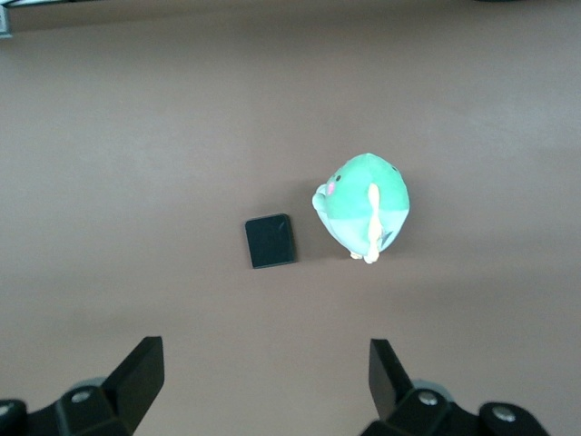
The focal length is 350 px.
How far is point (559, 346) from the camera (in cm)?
58.9
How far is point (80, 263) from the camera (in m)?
0.619
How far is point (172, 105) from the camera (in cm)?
58.7
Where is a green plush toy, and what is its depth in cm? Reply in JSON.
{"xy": [361, 204], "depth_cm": 40.8}
